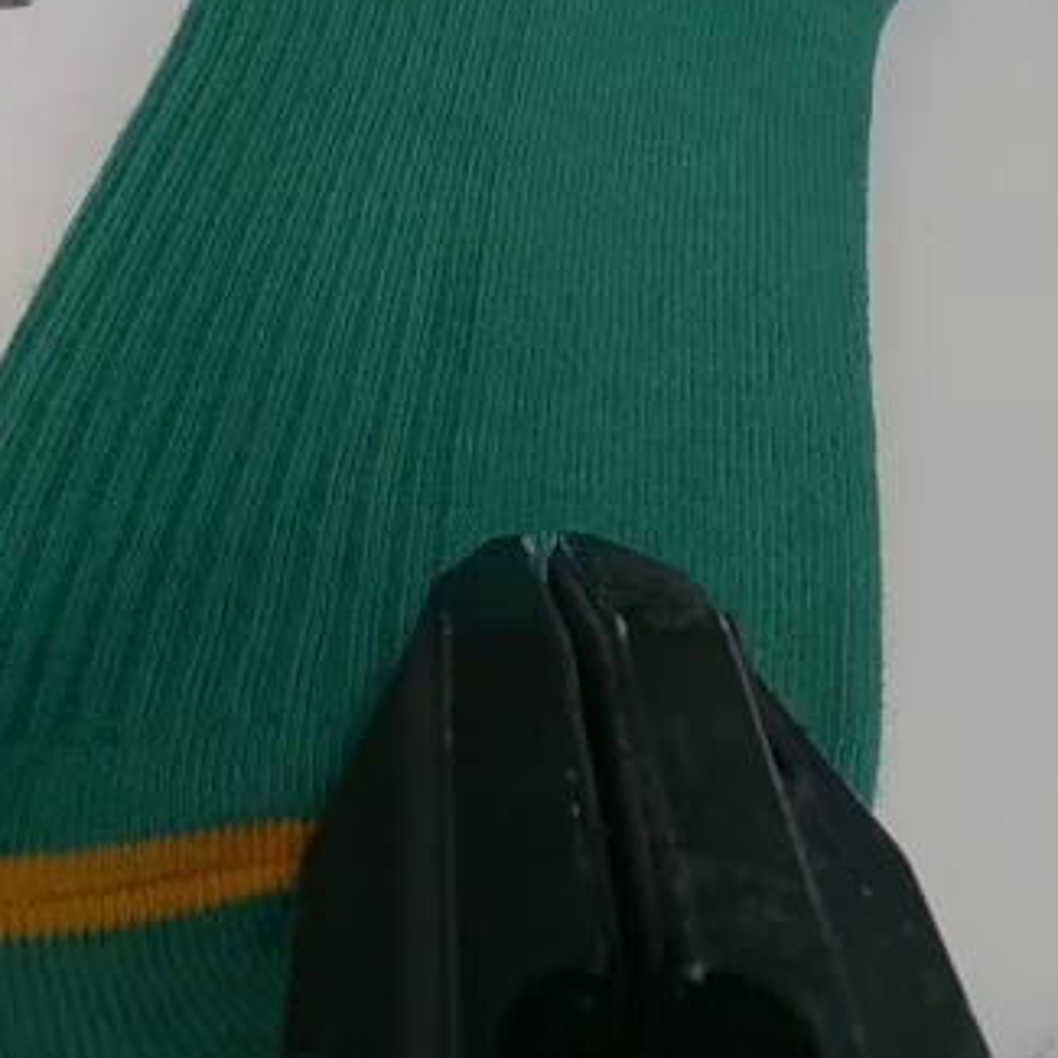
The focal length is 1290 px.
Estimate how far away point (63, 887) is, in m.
0.082
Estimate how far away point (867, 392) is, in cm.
11.7
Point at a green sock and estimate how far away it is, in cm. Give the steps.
Location: (463, 249)
Opposite edges: (35, 294), (878, 643)
Size in pixels = √((878 − 35)² + (643 − 294)²) = 912 px
Real size ≈ 7.7 cm
Depth = focal length × real size / size in pixels = 1290 × 7.7 / 912 = 10.9 cm
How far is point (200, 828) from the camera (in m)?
0.085
